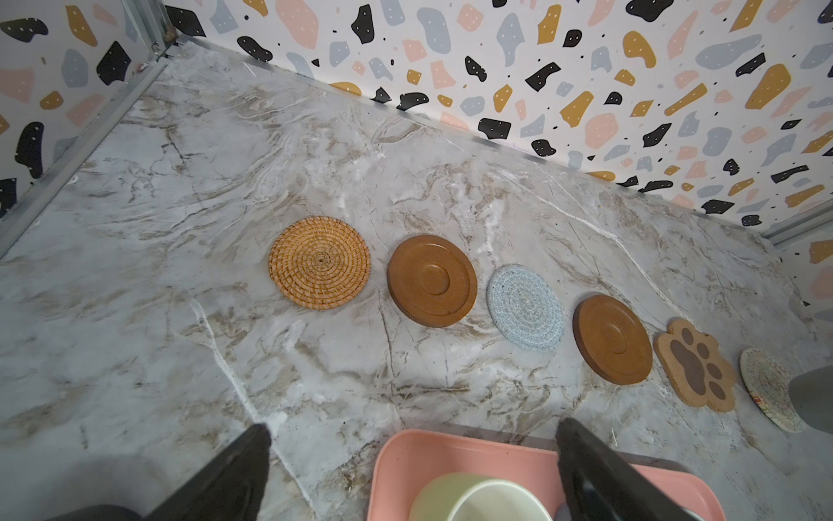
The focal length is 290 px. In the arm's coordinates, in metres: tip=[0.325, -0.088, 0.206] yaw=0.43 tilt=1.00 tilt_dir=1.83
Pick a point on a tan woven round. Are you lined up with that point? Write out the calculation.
Tan woven round: at (319, 255)
Spot straight below the gripper: (350, 448)
Offset right in the picture ≈ -0.051 m
Offset up in the picture ≈ 0.173 m
Picture right, in the arm's axes = (cos(yaw), sin(yaw)) = (cos(0.43), sin(0.43)) = (0.909, 0.417)
Picture up, in the arm's axes = (-sin(yaw), cos(yaw)) = (-0.417, 0.909)
Move = offset right × picture right + offset up × picture up = -0.051 × (0.909, 0.417) + 0.173 × (-0.417, 0.909) = (-0.118, 0.136) m
Target = tip + move = (0.325, -0.088) + (-0.118, 0.136) = (0.207, 0.048) m
Distance to move = √((-0.118)² + 0.136²) = 0.180 m
Lined up (within 0.02 m)? 0.180 ≥ 0.02, so no
